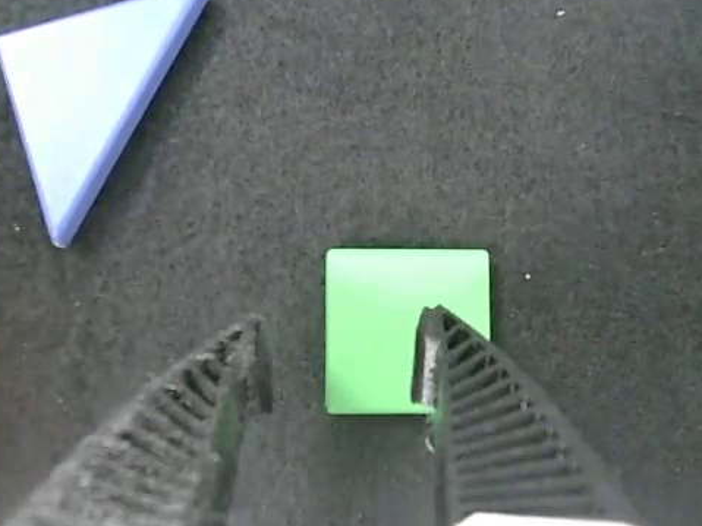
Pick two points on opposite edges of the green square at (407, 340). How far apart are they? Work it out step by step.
Physical size ≈ 3.6 cm
Edge pixels: (407, 248), (407, 413)
Size in pixels = 413 - 248 = 165 px
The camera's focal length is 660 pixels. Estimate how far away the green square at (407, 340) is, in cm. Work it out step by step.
Depth = focal length · physical size / size in pixels = 660 · 3.6 / 165 = 14.4 cm
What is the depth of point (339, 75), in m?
0.16
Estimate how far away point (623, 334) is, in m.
0.15
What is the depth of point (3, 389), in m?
0.15
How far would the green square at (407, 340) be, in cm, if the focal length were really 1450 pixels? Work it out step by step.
Depth = focal length · physical size / size in pixels = 1450 · 3.6 / 165 = 31.6 cm
